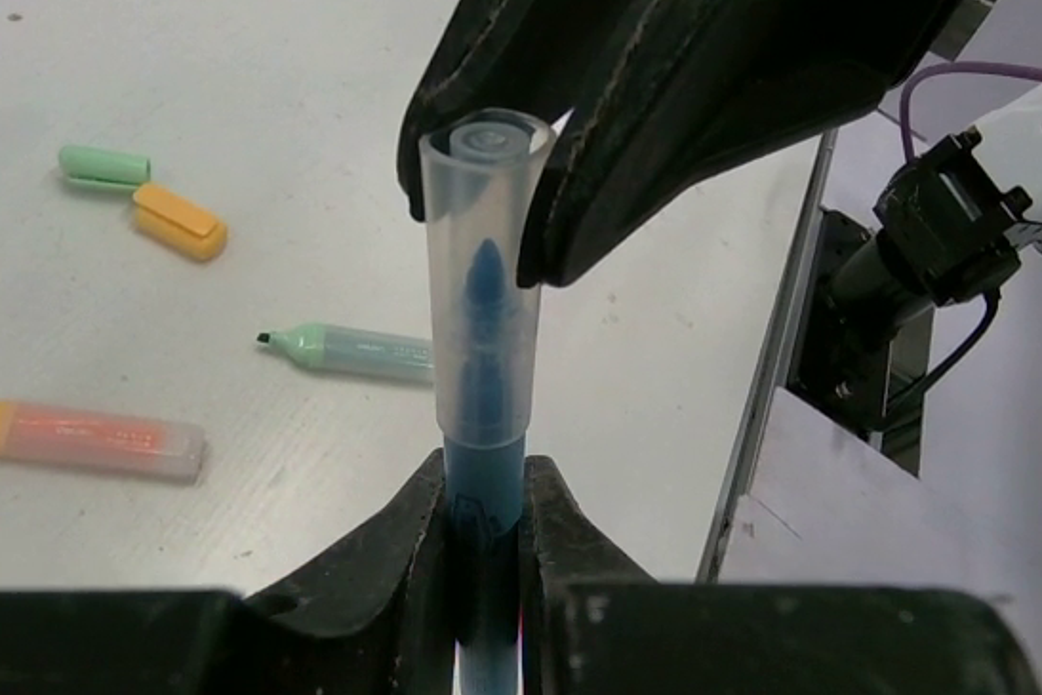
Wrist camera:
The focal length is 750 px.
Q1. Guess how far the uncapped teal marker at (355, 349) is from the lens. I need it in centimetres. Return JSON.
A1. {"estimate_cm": 37.6}

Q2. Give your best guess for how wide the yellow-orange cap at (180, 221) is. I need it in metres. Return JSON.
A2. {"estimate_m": 0.025}

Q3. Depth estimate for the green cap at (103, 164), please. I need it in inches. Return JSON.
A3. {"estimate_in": 14.4}

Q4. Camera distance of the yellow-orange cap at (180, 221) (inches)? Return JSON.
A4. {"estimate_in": 14.5}

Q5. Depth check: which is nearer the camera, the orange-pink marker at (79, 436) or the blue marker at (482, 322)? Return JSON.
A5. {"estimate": "blue marker"}

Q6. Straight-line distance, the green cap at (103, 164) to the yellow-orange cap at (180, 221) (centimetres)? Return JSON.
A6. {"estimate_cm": 4.7}

